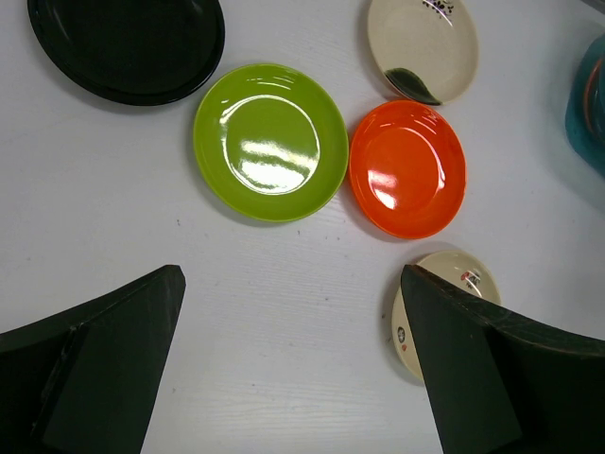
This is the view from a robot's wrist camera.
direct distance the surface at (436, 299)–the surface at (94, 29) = 34.4 cm
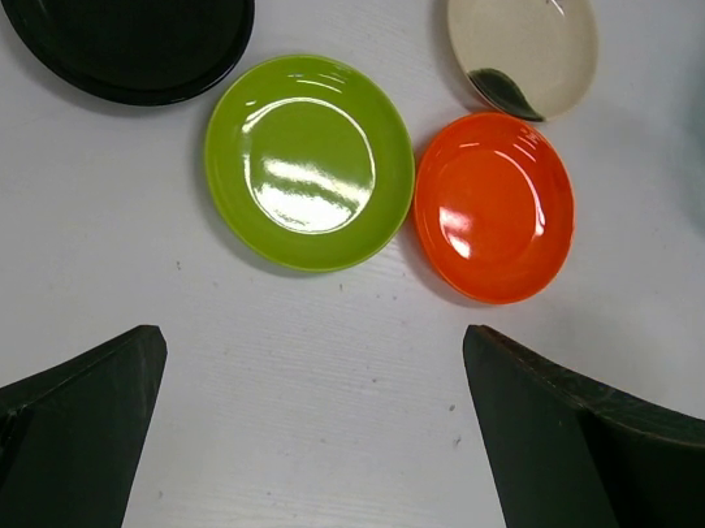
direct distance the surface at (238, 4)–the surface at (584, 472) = 34.9 cm
